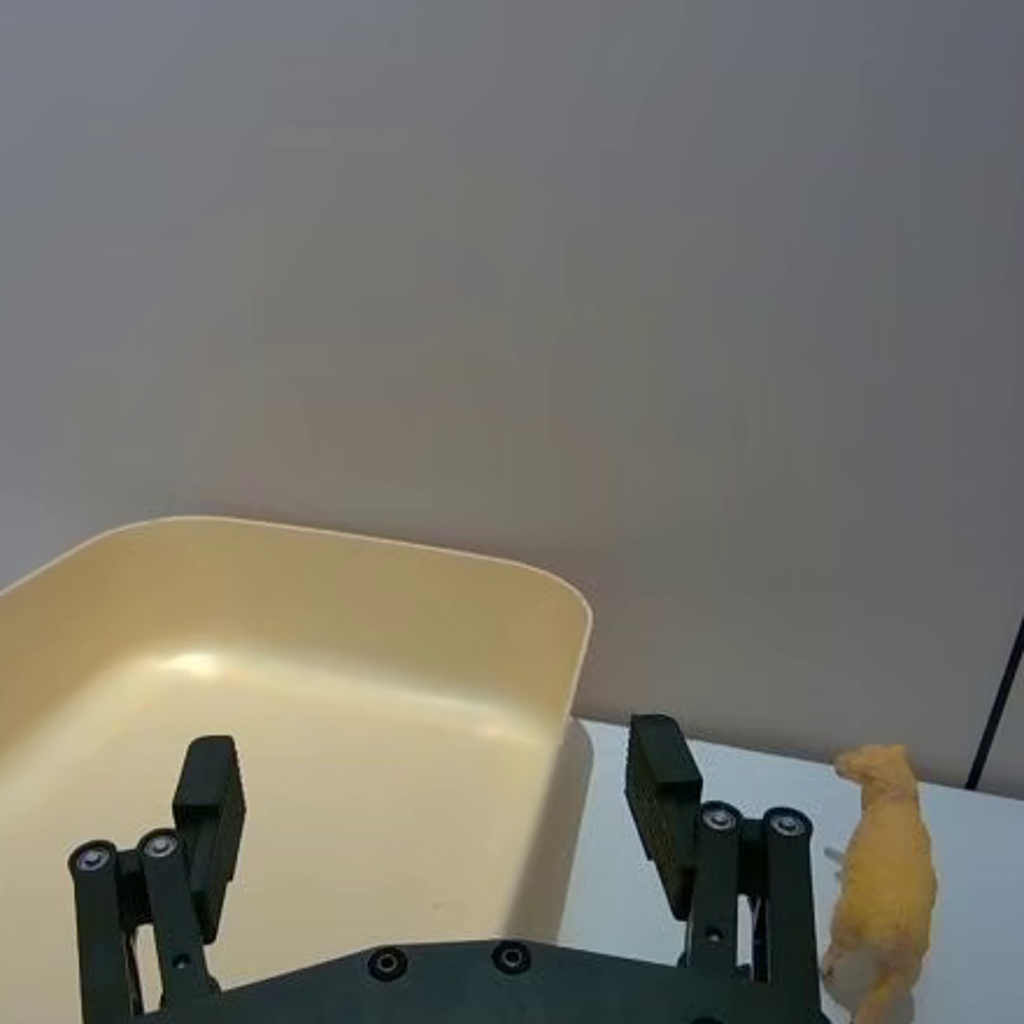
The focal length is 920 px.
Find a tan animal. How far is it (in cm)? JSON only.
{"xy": [883, 878], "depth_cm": 29.9}
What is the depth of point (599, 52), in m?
0.354
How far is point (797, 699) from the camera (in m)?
0.437
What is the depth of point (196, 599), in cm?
48.3
